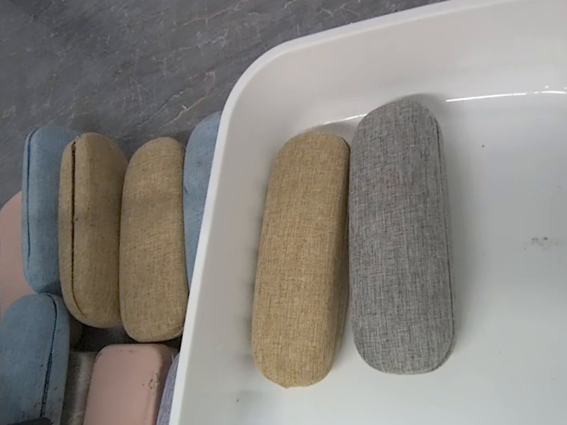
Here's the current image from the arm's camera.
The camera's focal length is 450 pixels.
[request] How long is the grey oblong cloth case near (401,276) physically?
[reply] Approximately 15.7 centimeters
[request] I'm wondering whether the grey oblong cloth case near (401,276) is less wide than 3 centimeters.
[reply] No
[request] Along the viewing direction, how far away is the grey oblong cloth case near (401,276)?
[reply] Approximately 25.7 centimeters
